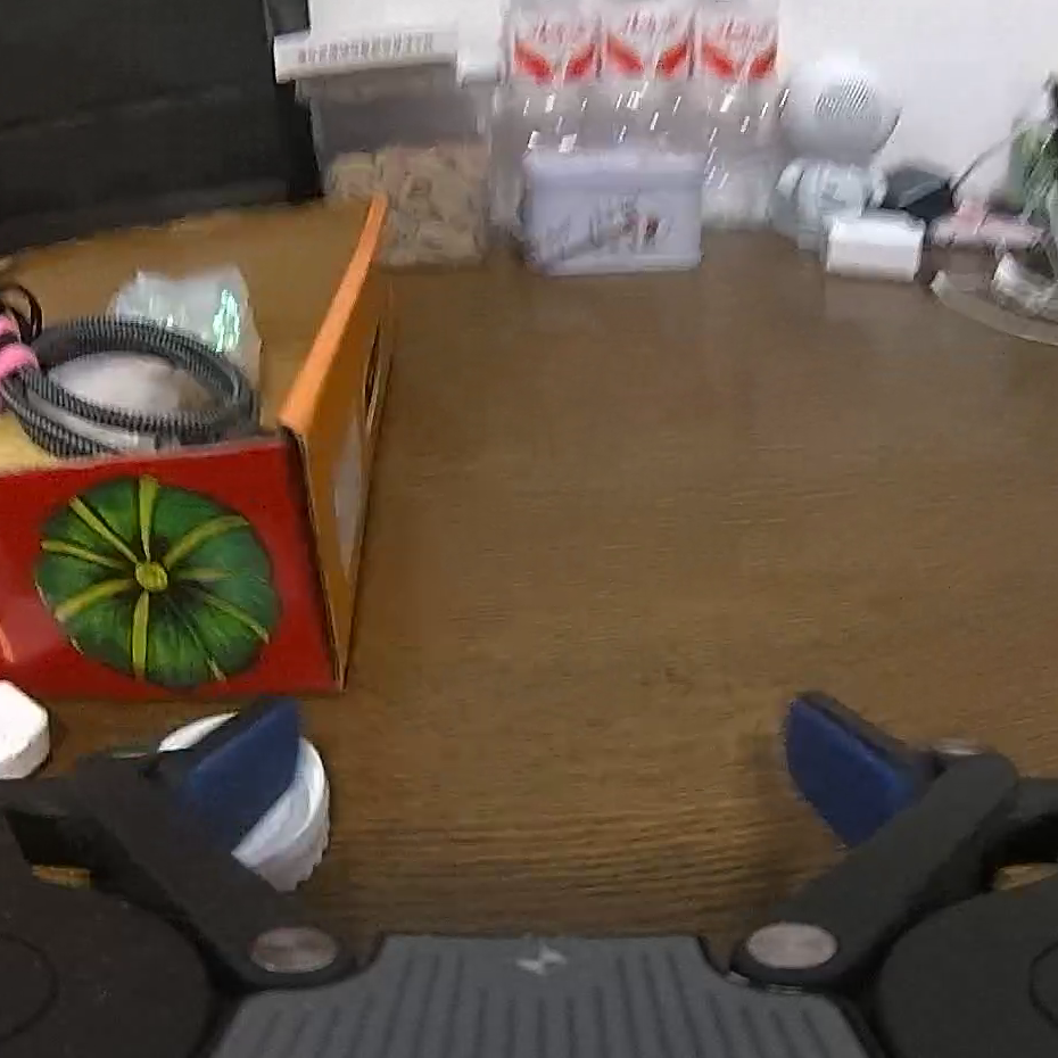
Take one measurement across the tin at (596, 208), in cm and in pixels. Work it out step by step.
Real size ≈ 10.8 cm
Endpoints: (519, 211), (701, 206)
Size in the image = √((701 − 519)² + (211 − 206)²) = 182 px
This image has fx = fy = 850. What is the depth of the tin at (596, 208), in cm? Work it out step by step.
Distance = focal length × real size / size in the image = 850 × 10.8 / 182 = 50.4 cm
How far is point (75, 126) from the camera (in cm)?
44.3
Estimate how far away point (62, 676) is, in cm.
18.7
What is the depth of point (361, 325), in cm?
24.2
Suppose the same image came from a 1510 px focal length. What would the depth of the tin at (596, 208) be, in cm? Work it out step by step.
Distance = focal length × real size / size in the image = 1510 × 10.8 / 182 = 89.6 cm
